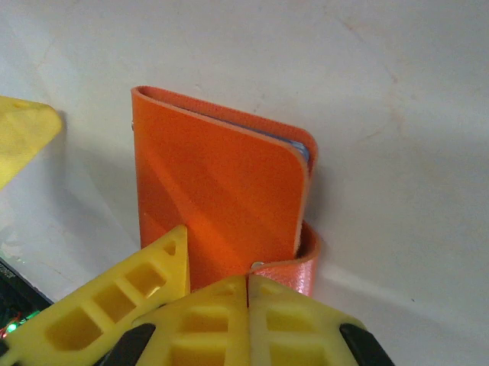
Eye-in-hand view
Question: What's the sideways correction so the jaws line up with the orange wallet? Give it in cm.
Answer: 0.9 to the left

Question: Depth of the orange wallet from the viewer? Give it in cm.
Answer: 10.0

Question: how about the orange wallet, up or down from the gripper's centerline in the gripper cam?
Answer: up

